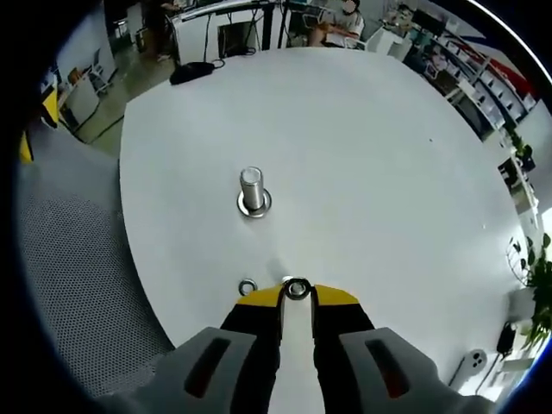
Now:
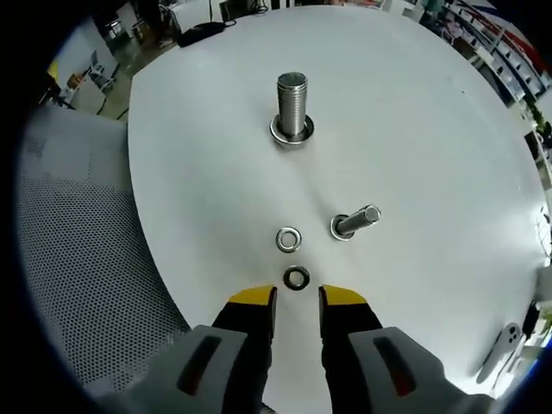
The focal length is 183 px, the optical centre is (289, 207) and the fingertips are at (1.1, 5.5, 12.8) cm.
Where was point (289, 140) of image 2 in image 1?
[251, 213]
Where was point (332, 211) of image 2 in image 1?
[284, 271]
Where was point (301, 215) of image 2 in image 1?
[258, 271]
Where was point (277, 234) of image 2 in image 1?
[239, 283]
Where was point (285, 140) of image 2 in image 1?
[248, 213]
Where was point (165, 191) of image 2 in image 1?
[152, 236]
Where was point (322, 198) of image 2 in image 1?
[277, 259]
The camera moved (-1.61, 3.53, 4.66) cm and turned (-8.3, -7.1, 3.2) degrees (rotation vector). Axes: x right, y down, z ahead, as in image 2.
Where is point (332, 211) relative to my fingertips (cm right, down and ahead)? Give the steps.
In image 1: (284, 271)
Lens distortion: too large to triangulate
Depth ≈ 14.4 cm
Right of the camera = (x − centre x) × depth ÷ focal length = (332 − 289) × 14.4 ÷ 183 = 3.4 cm
Down from the camera = (y − centre y) × depth ÷ focal length = (211 − 207) × 14.4 ÷ 183 = 0.3 cm
From the fingertips = (right, down, depth) − fingertips = (3.4, 0.3, 14.4) − (1.1, 5.5, 12.8) = (2.3, -5.2, 1.6) cm
Between the fingers? no
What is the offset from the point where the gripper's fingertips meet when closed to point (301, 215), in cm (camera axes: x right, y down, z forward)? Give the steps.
In image 1: (258, 271)
Lens distortion: too large to triangulate
Depth ≈ 14.4 cm
Right of the camera = (x − centre x) × depth ÷ focal length = (301 − 289) × 14.4 ÷ 183 = 0.9 cm
Down from the camera = (y − centre y) × depth ÷ focal length = (215 − 207) × 14.4 ÷ 183 = 0.6 cm
From the fingertips = (right, down, depth) − fingertips = (0.9, 0.6, 14.4) − (1.1, 5.5, 12.8) = (-0.2, -4.9, 1.6) cm
Between the fingers? no
